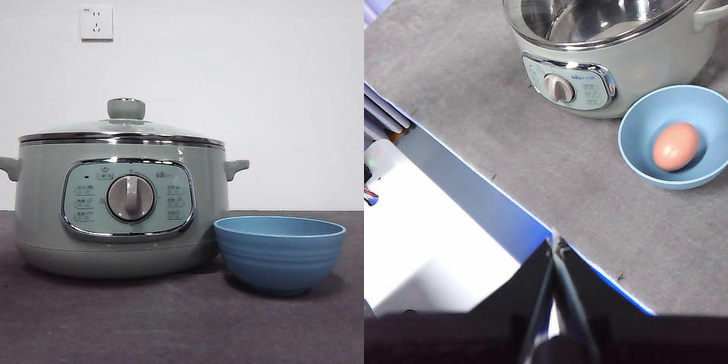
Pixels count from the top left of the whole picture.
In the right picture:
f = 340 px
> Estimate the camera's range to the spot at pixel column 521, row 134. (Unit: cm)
Roughly 48.7 centimeters.
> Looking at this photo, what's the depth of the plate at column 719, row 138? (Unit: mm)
357 millimeters or so.
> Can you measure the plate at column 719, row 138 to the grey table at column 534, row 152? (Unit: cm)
22.7 centimeters
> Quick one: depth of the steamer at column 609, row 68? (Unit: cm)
Looks like 35.1 centimeters.
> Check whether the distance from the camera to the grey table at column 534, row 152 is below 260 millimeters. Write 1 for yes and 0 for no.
0
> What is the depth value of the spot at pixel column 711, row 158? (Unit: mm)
Its depth is about 356 millimeters.
